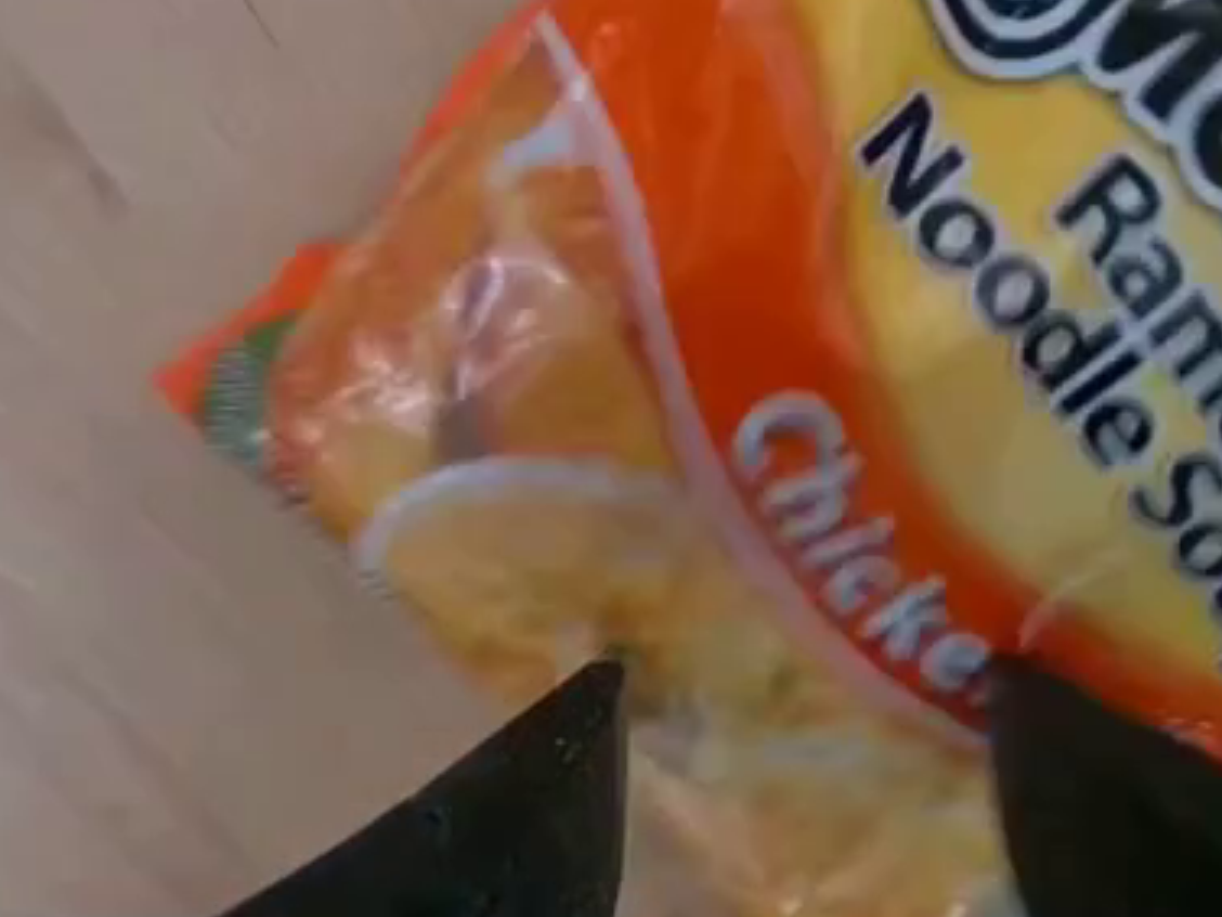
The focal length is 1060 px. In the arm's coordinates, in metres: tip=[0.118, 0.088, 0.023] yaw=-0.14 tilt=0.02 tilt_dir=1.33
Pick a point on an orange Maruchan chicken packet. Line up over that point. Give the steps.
Orange Maruchan chicken packet: pixel (901, 333)
Spot straight below the gripper: (809, 674)
Gap right in the picture ≈ 0.008 m
Gap up in the picture ≈ 0.038 m
Picture right, in the arm's axes = (cos(yaw), sin(yaw)) = (cos(-0.14), sin(-0.14)) = (0.990, -0.140)
Picture up, in the arm's axes = (-sin(yaw), cos(yaw)) = (0.140, 0.990)
Move = gap right * picture right + gap up * picture up = 0.008 * (0.990, -0.140) + 0.038 * (0.140, 0.990) = (0.013, 0.036) m
New position = tip + move = (0.118, 0.088) + (0.013, 0.036) = (0.131, 0.124) m
Distance to move = sqrt(0.013^2 + 0.036^2) = 0.038 m
Lined up before the move (within 0.02 m)? 0.038 >= 0.02, so no
